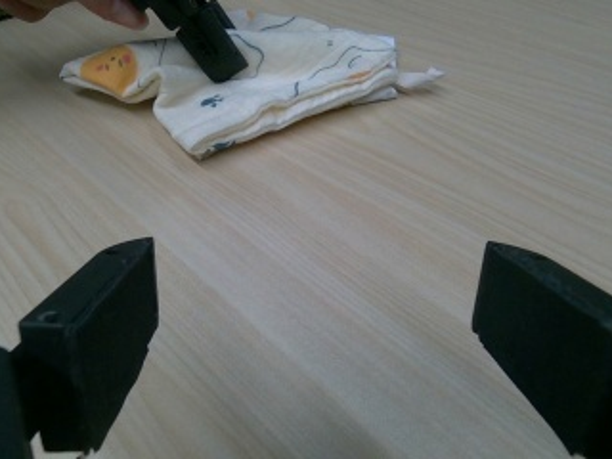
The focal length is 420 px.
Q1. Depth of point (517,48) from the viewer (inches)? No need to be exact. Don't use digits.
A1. thirteen inches

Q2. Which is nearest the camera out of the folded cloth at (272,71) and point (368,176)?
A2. point (368,176)

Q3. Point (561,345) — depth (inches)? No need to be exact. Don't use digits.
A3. three inches

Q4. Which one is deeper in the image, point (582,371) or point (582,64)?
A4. point (582,64)

